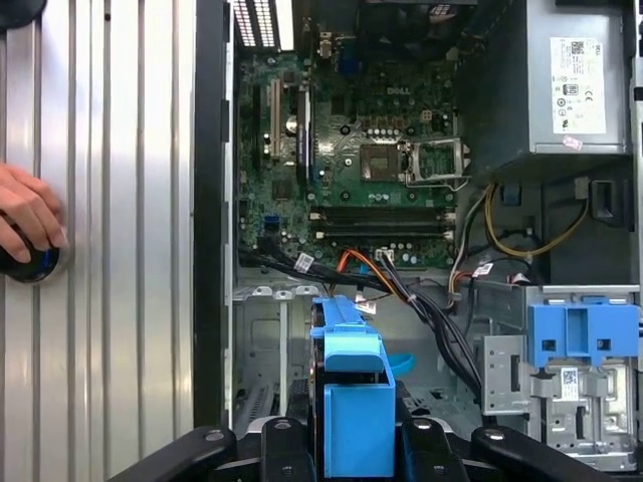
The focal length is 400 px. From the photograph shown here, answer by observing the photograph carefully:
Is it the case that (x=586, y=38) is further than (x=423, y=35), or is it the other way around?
(x=423, y=35)

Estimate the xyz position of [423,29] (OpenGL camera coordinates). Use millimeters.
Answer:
(94, 195, -356)

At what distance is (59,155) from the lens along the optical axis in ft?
1.508

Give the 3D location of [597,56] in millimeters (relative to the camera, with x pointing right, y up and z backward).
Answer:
(222, 151, -315)

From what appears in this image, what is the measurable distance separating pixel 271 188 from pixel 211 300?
19.1 centimetres

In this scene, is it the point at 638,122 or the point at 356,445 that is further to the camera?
the point at 638,122

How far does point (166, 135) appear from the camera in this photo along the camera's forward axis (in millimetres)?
463

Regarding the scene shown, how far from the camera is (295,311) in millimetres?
464

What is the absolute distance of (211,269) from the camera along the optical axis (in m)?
0.287

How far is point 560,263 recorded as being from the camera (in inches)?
16.71

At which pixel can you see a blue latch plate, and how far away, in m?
(583, 336), 0.299 m

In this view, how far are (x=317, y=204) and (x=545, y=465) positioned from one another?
369 mm

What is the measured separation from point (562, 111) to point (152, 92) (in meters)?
0.424

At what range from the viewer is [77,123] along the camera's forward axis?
18.18 inches

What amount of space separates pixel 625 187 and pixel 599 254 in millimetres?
69

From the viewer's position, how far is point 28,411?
1.472ft

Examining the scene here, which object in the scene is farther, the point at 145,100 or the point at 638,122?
the point at 145,100

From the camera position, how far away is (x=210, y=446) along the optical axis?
101 millimetres
